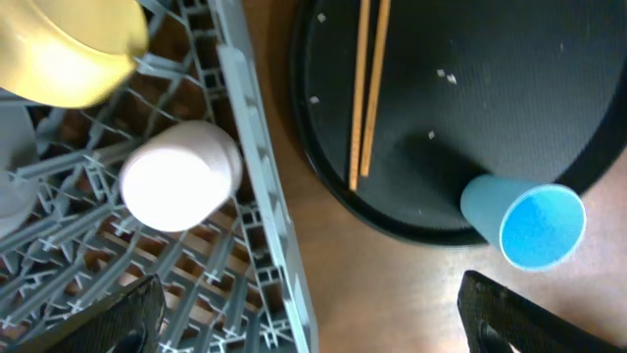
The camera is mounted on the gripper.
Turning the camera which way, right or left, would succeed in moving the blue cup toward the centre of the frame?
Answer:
right
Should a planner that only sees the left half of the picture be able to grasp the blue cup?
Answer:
no
